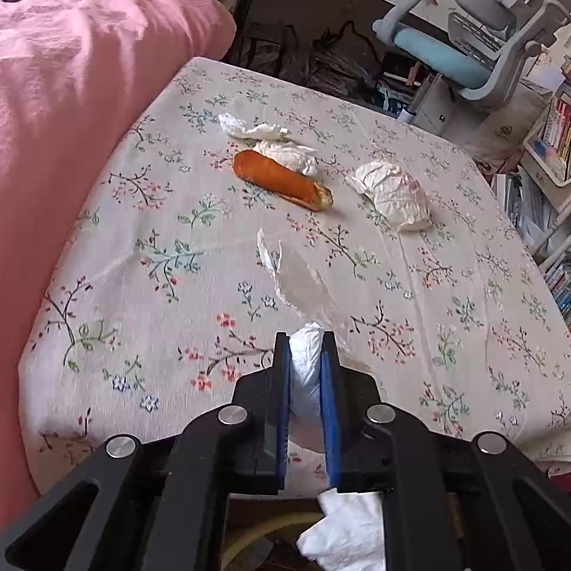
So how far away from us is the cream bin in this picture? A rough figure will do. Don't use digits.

twenty-six centimetres

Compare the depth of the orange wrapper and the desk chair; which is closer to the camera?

the orange wrapper

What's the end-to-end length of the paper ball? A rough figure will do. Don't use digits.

nine centimetres

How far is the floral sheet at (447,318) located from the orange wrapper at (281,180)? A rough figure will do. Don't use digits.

nineteen centimetres

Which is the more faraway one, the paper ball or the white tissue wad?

the paper ball

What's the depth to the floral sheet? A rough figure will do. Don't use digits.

twenty-nine centimetres

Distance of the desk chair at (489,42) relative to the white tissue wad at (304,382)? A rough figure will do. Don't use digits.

one hundred four centimetres

